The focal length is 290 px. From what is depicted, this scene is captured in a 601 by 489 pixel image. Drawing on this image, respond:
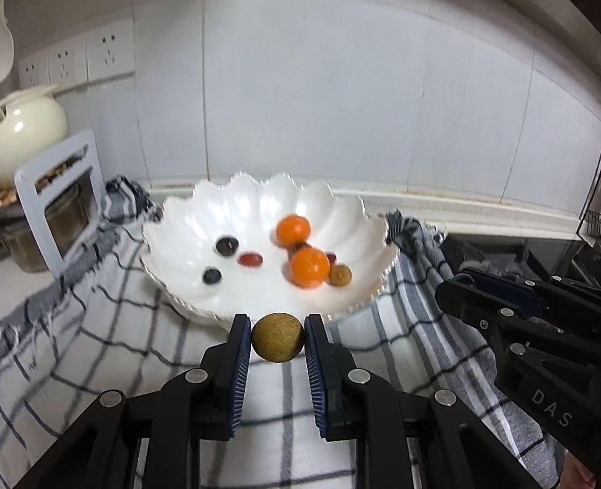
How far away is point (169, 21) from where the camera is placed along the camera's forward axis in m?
0.283

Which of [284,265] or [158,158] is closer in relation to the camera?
[284,265]

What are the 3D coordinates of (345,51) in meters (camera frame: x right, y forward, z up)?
(0.071, 0.342, 0.277)

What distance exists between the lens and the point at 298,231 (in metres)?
0.367

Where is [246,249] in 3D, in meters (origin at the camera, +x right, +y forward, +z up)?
(-0.071, 0.373, -0.007)

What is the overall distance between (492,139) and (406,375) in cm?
46.3

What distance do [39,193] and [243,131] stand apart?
0.301 metres

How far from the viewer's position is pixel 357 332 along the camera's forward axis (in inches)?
11.35

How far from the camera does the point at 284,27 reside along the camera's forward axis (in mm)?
316

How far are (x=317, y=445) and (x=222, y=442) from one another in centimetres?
7.6

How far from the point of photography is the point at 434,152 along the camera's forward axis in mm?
447

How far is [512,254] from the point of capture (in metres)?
0.355

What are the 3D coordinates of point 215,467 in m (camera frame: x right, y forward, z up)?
(-0.060, 0.163, -0.170)

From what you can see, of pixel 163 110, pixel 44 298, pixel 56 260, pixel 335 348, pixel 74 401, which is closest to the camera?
pixel 335 348

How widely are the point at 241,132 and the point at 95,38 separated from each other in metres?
0.295

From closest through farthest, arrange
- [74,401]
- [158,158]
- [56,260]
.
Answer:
[74,401], [56,260], [158,158]

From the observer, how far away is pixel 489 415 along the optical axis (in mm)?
190

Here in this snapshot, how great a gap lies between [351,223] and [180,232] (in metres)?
0.226

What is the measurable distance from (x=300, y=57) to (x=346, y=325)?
0.356 metres

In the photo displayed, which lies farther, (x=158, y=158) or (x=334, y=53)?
(x=158, y=158)

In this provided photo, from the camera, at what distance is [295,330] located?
115 mm

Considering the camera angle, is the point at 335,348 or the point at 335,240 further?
the point at 335,240

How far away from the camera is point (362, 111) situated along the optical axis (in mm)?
400
